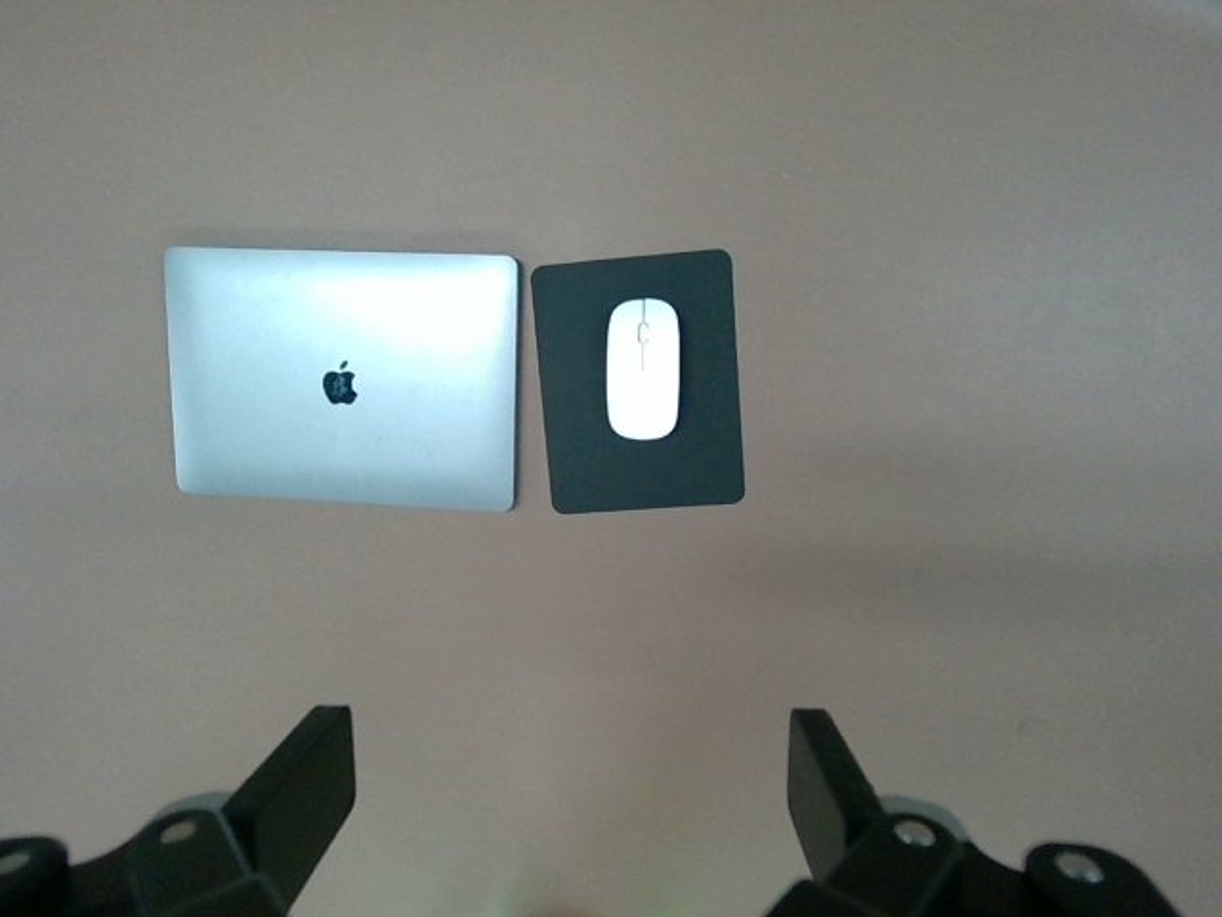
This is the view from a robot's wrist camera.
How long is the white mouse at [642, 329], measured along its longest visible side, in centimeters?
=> 11.4 cm
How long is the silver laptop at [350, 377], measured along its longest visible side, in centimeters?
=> 30.6 cm
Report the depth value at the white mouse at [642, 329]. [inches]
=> 23.4 in
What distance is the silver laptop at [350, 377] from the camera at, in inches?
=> 24.7 in
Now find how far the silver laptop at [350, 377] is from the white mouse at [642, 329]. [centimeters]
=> 25.1 cm
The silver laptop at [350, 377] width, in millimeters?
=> 210 mm
